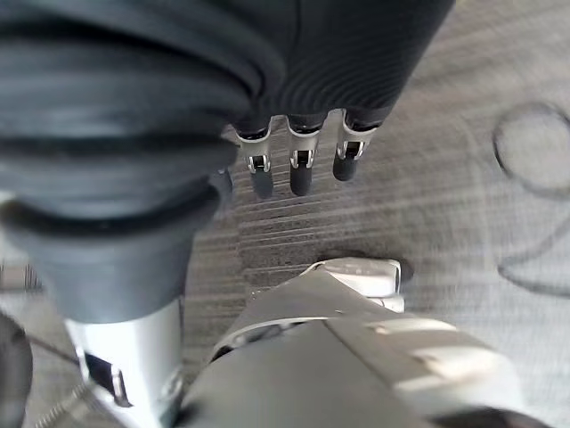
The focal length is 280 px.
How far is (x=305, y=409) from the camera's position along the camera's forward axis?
90 mm

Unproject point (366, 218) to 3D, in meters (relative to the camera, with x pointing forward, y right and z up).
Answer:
(0.602, 0.205, 0.021)

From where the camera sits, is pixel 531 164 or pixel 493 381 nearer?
pixel 493 381

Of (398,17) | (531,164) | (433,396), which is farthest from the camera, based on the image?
(531,164)

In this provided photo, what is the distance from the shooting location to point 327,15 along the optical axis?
2.38 inches

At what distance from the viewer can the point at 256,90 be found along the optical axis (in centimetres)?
6.7

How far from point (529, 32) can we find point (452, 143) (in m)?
0.244

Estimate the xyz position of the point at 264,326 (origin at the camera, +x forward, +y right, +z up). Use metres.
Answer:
(0.148, -0.003, -0.052)

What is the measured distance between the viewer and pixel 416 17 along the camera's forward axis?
0.211ft

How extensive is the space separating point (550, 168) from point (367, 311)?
1.974 ft

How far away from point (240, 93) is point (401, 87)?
63 mm

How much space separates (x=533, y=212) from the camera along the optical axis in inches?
20.44

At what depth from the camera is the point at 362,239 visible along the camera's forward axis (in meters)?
0.601

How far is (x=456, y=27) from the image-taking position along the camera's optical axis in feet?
1.803

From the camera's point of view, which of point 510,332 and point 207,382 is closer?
point 207,382

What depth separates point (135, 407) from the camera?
0.241ft

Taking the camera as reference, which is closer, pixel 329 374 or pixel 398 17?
pixel 398 17

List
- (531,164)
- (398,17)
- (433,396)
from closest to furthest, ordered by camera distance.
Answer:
(398,17) → (433,396) → (531,164)

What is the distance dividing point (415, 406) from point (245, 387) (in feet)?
0.189

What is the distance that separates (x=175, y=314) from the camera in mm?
68

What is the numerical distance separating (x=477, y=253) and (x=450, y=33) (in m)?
0.438

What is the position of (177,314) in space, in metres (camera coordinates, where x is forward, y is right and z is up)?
(0.071, -0.023, -0.022)

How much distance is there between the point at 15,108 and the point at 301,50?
5.6 centimetres
